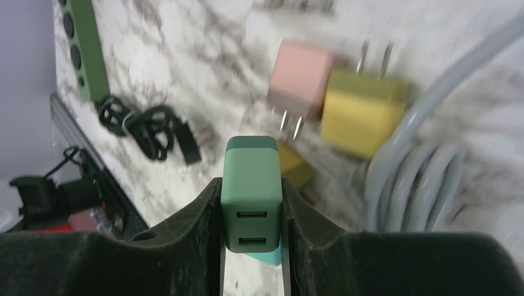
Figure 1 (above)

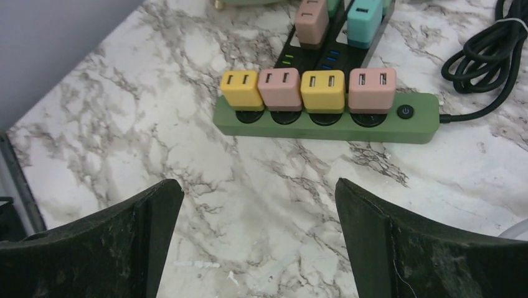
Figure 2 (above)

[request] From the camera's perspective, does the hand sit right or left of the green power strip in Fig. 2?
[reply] Left.
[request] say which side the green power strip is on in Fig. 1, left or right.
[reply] Left.
